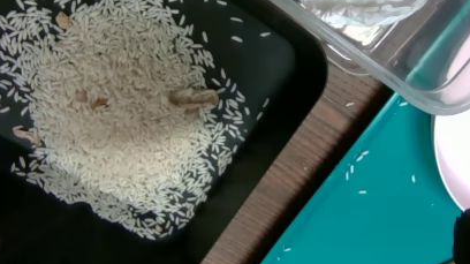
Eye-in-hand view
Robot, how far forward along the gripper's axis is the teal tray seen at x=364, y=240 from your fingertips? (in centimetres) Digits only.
13.4

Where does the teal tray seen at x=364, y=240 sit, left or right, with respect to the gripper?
right

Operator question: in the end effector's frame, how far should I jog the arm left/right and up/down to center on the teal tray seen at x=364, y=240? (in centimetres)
6.6 right, 15.3 down

